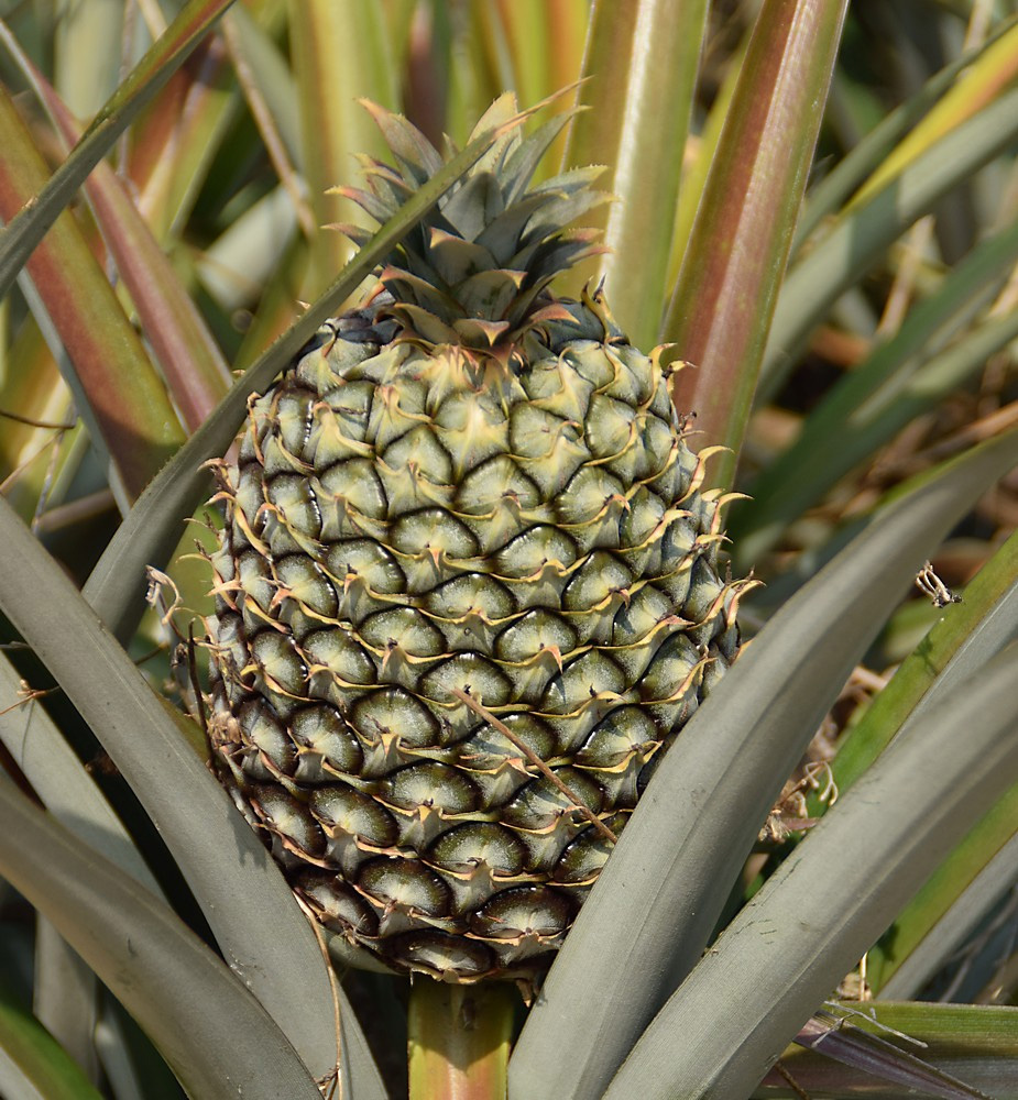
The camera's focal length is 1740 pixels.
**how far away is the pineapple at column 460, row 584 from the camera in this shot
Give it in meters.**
Looks like 0.451m.

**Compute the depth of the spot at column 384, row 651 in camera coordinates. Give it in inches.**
Looks like 17.7in.

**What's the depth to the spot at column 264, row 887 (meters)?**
The depth is 0.458m.

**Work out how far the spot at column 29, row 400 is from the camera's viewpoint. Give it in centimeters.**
The camera is 66.0cm from the spot at column 29, row 400.

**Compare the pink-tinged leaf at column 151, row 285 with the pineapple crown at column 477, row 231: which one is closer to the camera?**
The pineapple crown, by the look of it.

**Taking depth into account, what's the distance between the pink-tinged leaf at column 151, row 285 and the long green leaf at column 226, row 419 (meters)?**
It's about 0.133m.

